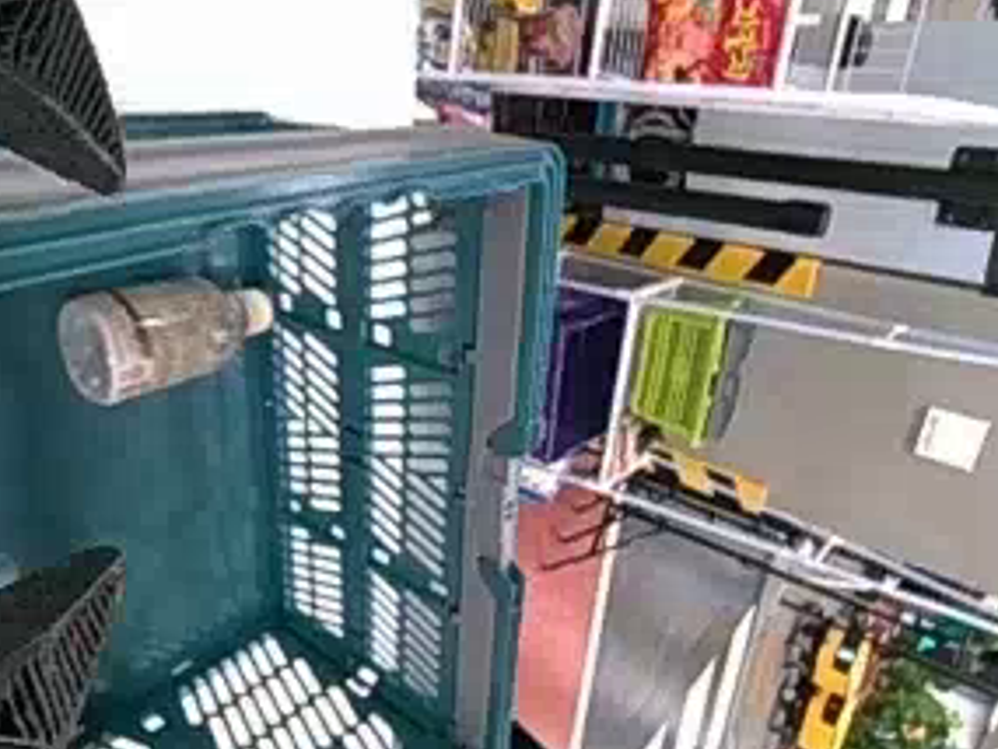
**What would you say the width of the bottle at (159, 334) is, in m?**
0.061m, roughly.

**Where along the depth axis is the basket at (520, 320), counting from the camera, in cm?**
Approximately 41.1cm.

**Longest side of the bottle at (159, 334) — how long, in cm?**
It measures roughly 13.7cm.

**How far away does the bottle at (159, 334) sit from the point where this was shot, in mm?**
The camera is 445mm from the bottle at (159, 334).

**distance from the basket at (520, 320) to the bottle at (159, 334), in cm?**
My estimate is 21.0cm.

